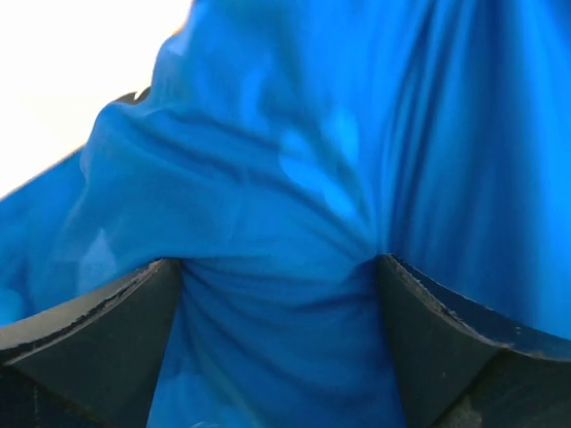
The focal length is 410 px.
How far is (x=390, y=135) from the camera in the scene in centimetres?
14.7

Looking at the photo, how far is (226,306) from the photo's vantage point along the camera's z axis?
0.146 metres

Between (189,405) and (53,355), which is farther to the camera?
(189,405)

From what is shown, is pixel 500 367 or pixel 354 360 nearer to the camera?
pixel 500 367

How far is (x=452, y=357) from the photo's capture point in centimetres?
7.8

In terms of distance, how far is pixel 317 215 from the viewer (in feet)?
0.465

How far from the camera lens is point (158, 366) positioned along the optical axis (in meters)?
0.124

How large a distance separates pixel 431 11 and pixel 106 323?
0.151 m

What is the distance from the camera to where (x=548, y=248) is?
5.23 inches

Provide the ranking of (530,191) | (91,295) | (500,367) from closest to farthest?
1. (500,367)
2. (91,295)
3. (530,191)

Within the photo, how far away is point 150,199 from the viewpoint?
0.144 metres

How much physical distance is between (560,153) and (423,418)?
104mm

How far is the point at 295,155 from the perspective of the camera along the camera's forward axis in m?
0.141

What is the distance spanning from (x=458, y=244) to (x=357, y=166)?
0.153ft

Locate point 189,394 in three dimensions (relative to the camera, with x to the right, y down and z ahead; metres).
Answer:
(-0.035, 0.066, 0.146)

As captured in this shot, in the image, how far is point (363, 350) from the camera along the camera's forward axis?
142 millimetres

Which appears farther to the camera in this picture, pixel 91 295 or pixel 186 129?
pixel 186 129

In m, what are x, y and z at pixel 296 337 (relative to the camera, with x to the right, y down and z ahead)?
(0.004, 0.045, 0.143)

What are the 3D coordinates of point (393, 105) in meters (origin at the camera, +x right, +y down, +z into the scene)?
(0.040, -0.040, 0.147)

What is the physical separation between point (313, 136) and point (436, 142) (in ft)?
0.152

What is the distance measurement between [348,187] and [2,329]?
106 mm

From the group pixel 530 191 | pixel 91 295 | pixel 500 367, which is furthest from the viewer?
pixel 530 191
